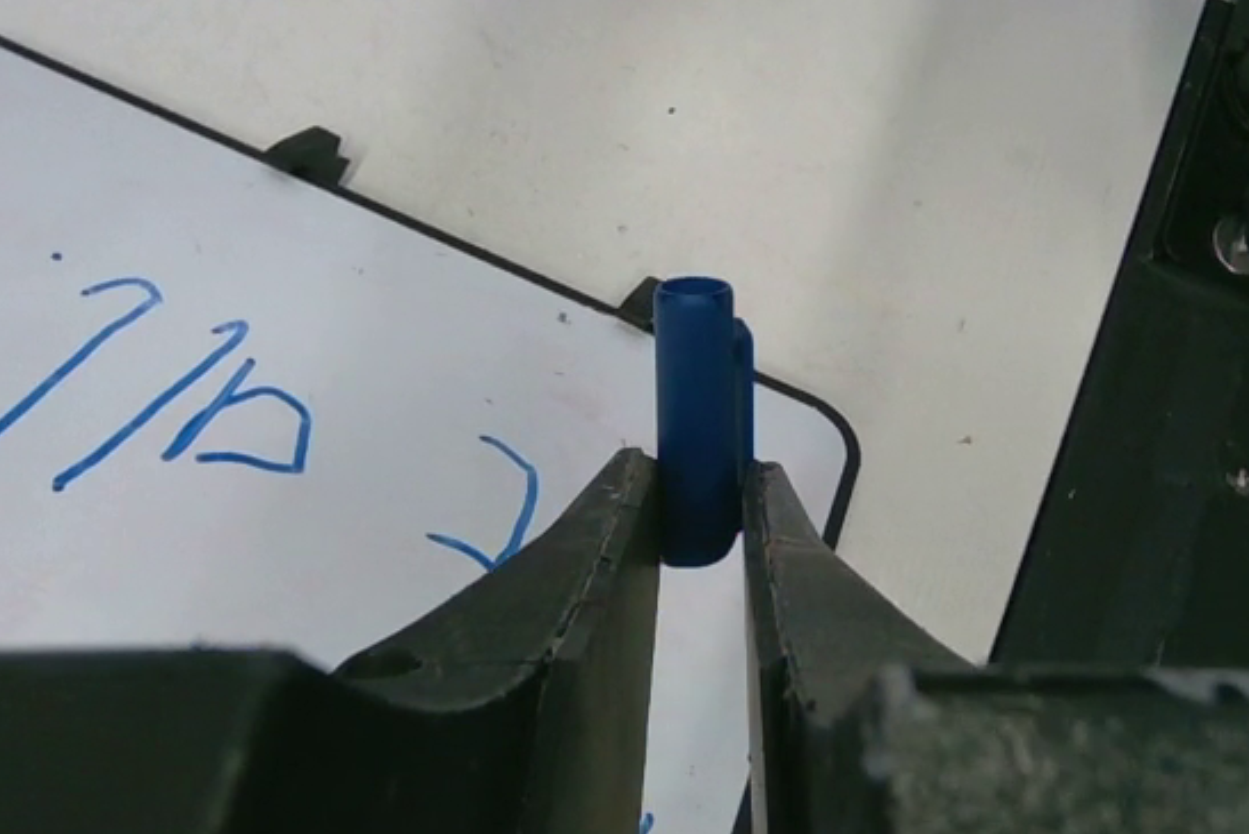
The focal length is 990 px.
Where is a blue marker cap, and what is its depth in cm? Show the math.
Location: (702, 341)
Endpoints: (701, 277), (710, 562)
Apparent span = sqrt((710 - 701)**2 + (562 - 277)**2) = 285 px
Real span ~ 4.1 cm
Depth = focal length * real span / apparent span = 990 * 4.1 / 285 = 14.2 cm
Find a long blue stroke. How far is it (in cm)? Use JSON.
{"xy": [110, 284], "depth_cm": 32.4}
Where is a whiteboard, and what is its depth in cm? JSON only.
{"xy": [186, 410], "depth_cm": 30.0}
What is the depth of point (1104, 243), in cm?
44.2
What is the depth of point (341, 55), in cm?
43.3
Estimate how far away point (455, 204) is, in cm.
42.0
